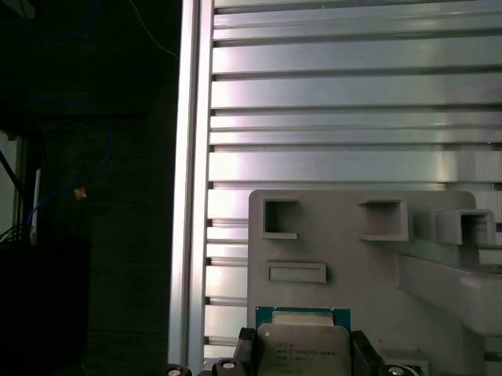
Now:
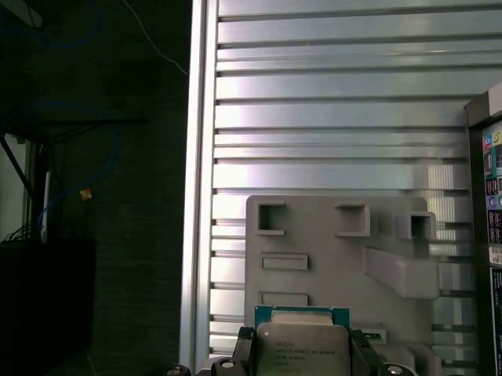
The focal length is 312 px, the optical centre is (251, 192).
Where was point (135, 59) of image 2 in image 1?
[131, 51]
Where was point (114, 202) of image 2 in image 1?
[109, 201]
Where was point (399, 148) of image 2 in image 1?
[437, 131]
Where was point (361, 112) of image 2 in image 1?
[390, 87]
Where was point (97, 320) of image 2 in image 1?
[92, 326]
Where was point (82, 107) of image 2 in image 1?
[76, 102]
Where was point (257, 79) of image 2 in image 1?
[262, 49]
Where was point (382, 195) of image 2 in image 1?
[416, 189]
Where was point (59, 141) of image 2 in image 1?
[52, 138]
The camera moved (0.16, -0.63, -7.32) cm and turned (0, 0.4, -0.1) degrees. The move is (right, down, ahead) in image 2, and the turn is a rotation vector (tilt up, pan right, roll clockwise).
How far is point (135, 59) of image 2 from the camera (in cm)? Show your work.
In image 1: (131, 51)
Lens distortion: small
Without the rotation = (131, 51) rotated by (0, -0.4, 0.1) degrees = (129, 50)
Parallax in y = 50 - 59 = -9 px, too small to triangulate
Depth by eye ~ 140.8 cm
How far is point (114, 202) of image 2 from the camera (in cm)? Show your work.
In image 1: (109, 201)
Lens distortion: small
Without the rotation = (109, 201) rotated by (0, -0.4, 0.1) degrees = (106, 201)
Parallax in x = 106 - 114 = -8 px, too small to triangulate
Depth by eye ~ 136.6 cm
